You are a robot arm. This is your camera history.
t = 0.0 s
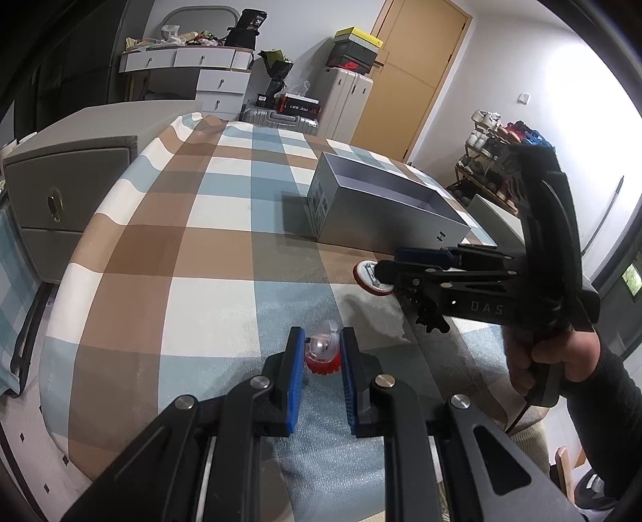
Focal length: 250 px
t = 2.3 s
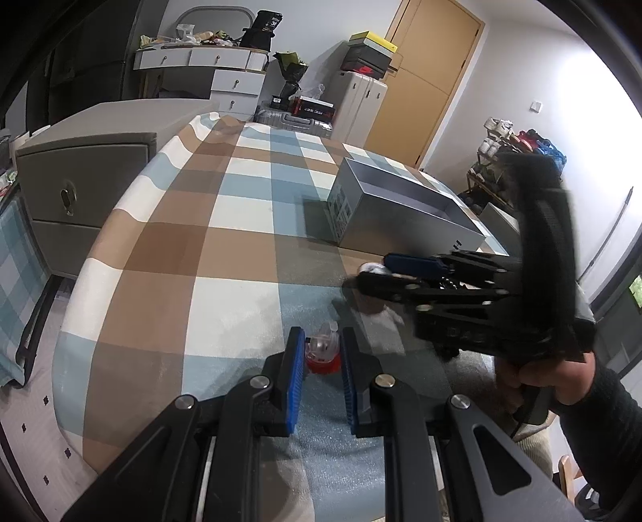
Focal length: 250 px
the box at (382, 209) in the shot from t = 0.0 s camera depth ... 22.5 centimeters
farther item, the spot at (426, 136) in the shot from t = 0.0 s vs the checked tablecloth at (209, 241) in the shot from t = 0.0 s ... The spot at (426, 136) in the shot from t = 0.0 s
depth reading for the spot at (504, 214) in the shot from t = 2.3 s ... 56.7 centimeters
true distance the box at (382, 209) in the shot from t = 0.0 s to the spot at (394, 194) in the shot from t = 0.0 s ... 11.7 centimeters
